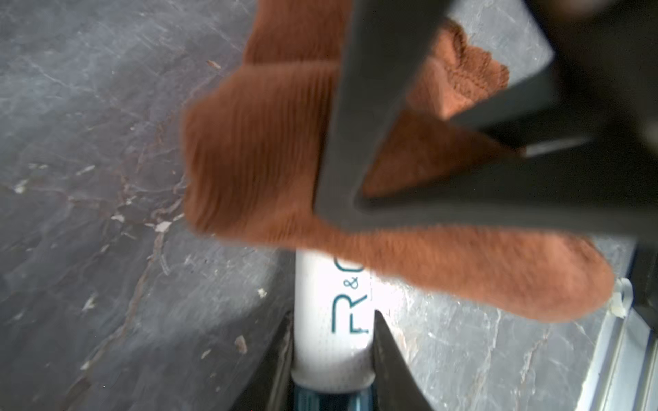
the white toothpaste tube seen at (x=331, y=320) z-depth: 7.3 cm.
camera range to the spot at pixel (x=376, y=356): 7.3 cm.
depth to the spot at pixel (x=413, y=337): 11.2 cm.
